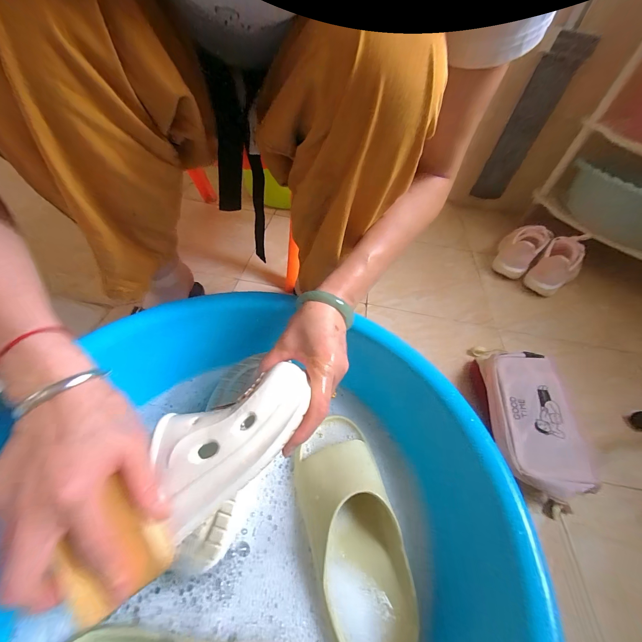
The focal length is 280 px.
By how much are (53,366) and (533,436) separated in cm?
56.7

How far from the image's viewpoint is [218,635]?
0.256m

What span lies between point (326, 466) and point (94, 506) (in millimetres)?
214

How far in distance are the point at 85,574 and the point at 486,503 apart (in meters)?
0.326

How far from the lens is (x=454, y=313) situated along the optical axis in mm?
677

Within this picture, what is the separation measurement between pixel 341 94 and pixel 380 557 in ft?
1.370

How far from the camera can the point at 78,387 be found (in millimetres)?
211

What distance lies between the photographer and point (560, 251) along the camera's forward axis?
0.691 meters

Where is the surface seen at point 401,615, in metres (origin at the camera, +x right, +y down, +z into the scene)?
(0.076, 0.278, 0.268)

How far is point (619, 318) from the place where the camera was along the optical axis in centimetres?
84.8

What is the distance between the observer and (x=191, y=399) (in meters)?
0.407

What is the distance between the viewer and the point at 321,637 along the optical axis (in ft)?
0.869

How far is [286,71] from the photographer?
0.729ft

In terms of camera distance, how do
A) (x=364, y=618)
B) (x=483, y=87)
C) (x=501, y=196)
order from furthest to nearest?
1. (x=501, y=196)
2. (x=364, y=618)
3. (x=483, y=87)

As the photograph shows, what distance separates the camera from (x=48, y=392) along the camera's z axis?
0.672 feet

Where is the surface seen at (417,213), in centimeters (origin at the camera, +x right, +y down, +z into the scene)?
(11.1, -12.4, 32.7)

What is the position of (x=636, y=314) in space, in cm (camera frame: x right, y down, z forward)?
(90.5, -1.8, 81.5)

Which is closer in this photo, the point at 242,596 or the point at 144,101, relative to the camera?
the point at 144,101

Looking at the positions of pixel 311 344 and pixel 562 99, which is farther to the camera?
pixel 562 99

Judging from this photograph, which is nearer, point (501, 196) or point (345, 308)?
point (345, 308)

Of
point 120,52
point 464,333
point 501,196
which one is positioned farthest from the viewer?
point 501,196

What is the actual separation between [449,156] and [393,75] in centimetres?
14.6

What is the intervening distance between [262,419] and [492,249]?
853 millimetres
